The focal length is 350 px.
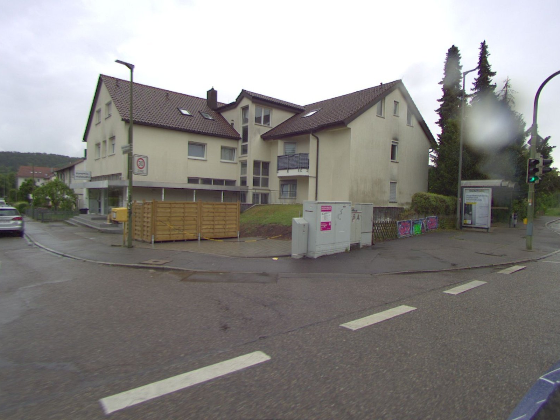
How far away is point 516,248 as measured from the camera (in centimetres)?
1244

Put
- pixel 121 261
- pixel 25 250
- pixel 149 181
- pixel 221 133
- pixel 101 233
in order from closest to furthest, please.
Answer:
pixel 121 261
pixel 25 250
pixel 101 233
pixel 149 181
pixel 221 133

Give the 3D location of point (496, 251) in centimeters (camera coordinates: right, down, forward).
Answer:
(695, 129, 1134)

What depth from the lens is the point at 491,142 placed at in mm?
22134

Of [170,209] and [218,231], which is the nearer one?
[170,209]

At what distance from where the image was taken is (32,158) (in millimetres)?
34534

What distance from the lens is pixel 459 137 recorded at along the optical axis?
904 inches

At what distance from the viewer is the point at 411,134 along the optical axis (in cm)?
2548

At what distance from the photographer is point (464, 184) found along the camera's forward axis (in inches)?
754

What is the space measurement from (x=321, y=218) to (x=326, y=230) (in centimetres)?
42

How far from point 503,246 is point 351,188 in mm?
9666

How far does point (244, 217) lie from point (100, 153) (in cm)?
1366

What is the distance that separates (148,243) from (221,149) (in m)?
14.9

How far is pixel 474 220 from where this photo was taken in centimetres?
1886

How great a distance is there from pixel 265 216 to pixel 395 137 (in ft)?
37.6

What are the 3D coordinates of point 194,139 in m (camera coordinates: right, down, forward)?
(-6.15, -4.82, 24.60)

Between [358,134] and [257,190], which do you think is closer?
[358,134]

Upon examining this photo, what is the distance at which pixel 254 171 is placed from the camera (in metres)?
26.2

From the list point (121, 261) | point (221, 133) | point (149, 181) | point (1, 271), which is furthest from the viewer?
point (221, 133)

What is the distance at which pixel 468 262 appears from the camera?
9.51m

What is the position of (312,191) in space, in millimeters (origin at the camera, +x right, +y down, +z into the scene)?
(2100, -1164, 22360)

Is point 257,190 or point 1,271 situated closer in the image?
point 1,271

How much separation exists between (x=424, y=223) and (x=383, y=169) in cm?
770
